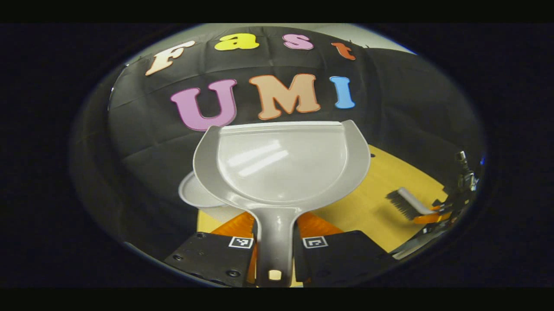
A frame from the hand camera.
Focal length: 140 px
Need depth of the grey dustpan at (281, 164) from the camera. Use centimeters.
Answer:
It's roughly 16.7 cm from the lens.
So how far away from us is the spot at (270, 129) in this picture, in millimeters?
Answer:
It's 181 mm away.
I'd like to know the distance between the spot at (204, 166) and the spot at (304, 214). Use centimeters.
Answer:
Straight line: 12.4 cm.
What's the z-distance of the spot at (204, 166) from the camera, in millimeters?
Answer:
Depth: 148 mm.
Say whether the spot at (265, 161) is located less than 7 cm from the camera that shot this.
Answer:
nope
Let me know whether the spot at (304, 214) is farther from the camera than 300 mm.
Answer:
nope
